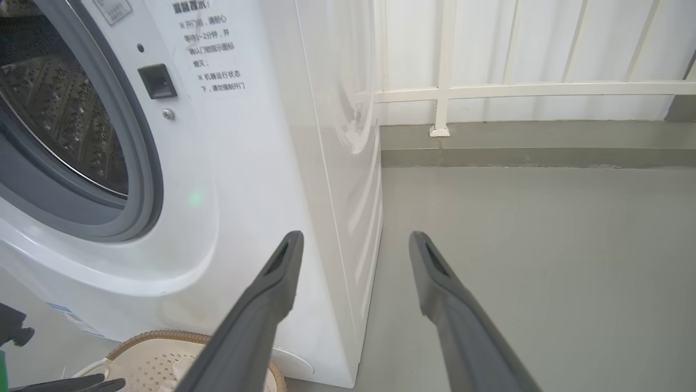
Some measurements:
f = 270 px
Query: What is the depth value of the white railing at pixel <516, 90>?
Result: ~0.846 m
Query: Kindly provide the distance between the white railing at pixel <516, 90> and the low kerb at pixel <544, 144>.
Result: ~0.199 m
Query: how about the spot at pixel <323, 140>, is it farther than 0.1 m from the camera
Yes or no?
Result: yes
